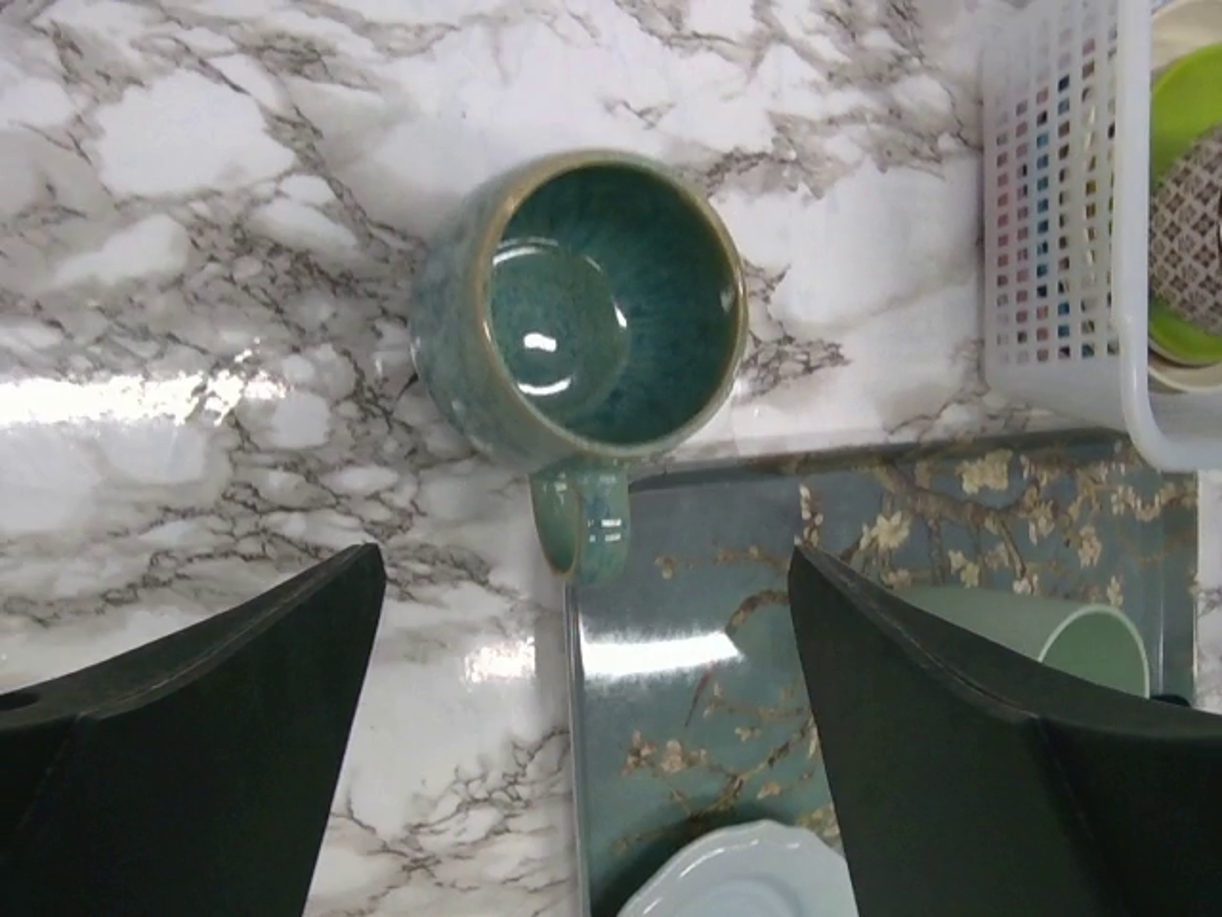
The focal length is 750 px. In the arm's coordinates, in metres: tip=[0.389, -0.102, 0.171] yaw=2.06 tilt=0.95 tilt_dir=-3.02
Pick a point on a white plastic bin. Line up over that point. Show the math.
White plastic bin: pixel (1066, 67)
Where the gripper would land: (420, 514)
Offset right in the image ≈ 0.282 m
Offset up in the image ≈ 0.202 m
Image right, in the arm's axes = (cos(yaw), sin(yaw)) = (cos(2.06), sin(2.06)) = (-0.470, 0.883)
Image up, in the arm's axes = (-sin(yaw), cos(yaw)) = (-0.883, -0.470)
Move = offset right · image right + offset up · image up = 0.282 · (-0.470, 0.883) + 0.202 · (-0.883, -0.470) = (-0.311, 0.154) m
Target = tip + move = (0.389, -0.102) + (-0.311, 0.154) = (0.078, 0.052) m
Distance to move = √((-0.311)² + 0.154²) = 0.347 m
Already lined up (within 0.02 m)? 0.347 ≥ 0.02, so no
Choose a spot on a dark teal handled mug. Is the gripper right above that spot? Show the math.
Dark teal handled mug: pixel (579, 319)
Where the gripper would land: (420, 514)
Offset right in the image ≈ 0.060 m
Offset up in the image ≈ 0.076 m
Image right, in the arm's axes = (cos(yaw), sin(yaw)) = (cos(2.06), sin(2.06)) = (-0.470, 0.883)
Image up, in the arm's axes = (-sin(yaw), cos(yaw)) = (-0.883, -0.470)
Move = offset right · image right + offset up · image up = 0.060 · (-0.470, 0.883) + 0.076 · (-0.883, -0.470) = (-0.095, 0.017) m
Target = tip + move = (0.389, -0.102) + (-0.095, 0.017) = (0.294, -0.085) m
Distance to move = √((-0.095)² + 0.017²) = 0.097 m
Lined up (within 0.02 m)? 0.097 ≥ 0.02, so no
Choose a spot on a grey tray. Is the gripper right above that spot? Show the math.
Grey tray: pixel (694, 740)
Where the gripper would land: (420, 514)
Offset right in the image ≈ 0.121 m
Offset up in the image ≈ -0.106 m
Image right, in the arm's axes = (cos(yaw), sin(yaw)) = (cos(2.06), sin(2.06)) = (-0.470, 0.883)
Image up, in the arm's axes = (-sin(yaw), cos(yaw)) = (-0.883, -0.470)
Move = offset right · image right + offset up · image up = 0.121 · (-0.470, 0.883) + (-0.106) · (-0.883, -0.470) = (0.037, 0.157) m
Target = tip + move = (0.389, -0.102) + (0.037, 0.157) = (0.426, 0.055) m
Distance to move = √(0.037² + 0.157²) = 0.161 m
Lined up (within 0.02 m)? 0.161 ≥ 0.02, so no
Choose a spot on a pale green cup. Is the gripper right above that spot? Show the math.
Pale green cup: pixel (1089, 640)
Where the gripper would land: (420, 514)
Offset right in the image ≈ 0.258 m
Offset up in the image ≈ -0.057 m
Image right, in the arm's axes = (cos(yaw), sin(yaw)) = (cos(2.06), sin(2.06)) = (-0.470, 0.883)
Image up, in the arm's axes = (-sin(yaw), cos(yaw)) = (-0.883, -0.470)
Move = offset right · image right + offset up · image up = 0.258 · (-0.470, 0.883) + (-0.057) · (-0.883, -0.470) = (-0.071, 0.255) m
Target = tip + move = (0.389, -0.102) + (-0.071, 0.255) = (0.318, 0.153) m
Distance to move = √((-0.071)² + 0.255²) = 0.265 m
Lined up (within 0.02 m)? 0.265 ≥ 0.02, so no
